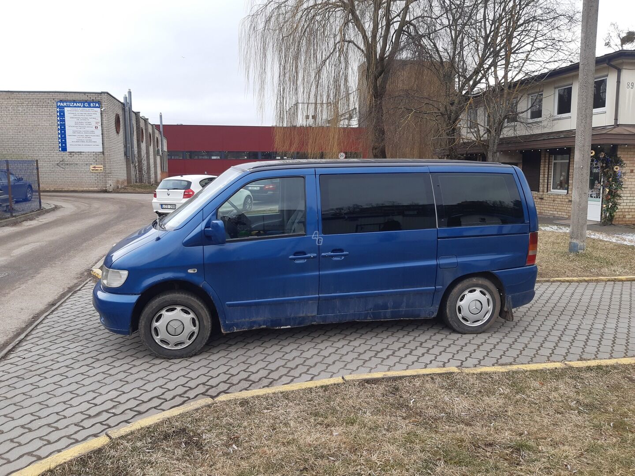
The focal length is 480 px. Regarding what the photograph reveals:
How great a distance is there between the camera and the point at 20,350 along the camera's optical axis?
5.02 m

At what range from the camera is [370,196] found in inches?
198

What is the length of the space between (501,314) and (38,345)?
5149mm

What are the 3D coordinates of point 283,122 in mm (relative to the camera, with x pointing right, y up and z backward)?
(-1042, 3562, -14883)

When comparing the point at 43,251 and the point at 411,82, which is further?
the point at 411,82

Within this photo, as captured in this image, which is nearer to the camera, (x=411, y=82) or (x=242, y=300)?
(x=242, y=300)

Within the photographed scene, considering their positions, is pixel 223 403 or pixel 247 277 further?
pixel 247 277

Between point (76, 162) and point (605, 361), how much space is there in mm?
32171

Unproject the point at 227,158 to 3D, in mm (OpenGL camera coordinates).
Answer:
(-9824, 8714, -52750)

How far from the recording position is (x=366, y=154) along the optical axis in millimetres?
15953

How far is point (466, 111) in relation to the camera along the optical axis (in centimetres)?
1537

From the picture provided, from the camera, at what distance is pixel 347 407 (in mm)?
3559

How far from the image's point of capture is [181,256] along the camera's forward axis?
15.0ft

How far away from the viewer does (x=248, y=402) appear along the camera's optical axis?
144 inches

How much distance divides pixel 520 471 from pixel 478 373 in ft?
4.58

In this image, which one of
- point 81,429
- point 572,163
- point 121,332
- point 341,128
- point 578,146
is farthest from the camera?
point 572,163

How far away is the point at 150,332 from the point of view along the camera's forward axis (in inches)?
181

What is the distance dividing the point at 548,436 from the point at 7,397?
4.11 metres

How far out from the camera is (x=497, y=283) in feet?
18.0

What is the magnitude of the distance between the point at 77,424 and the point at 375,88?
513 inches

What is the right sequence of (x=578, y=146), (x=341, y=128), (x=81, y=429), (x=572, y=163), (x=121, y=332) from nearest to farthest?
(x=81, y=429) < (x=121, y=332) < (x=578, y=146) < (x=341, y=128) < (x=572, y=163)

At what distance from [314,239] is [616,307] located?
4.51 meters

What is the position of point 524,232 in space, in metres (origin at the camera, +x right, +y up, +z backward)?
(2.34, 0.06, -5.46)
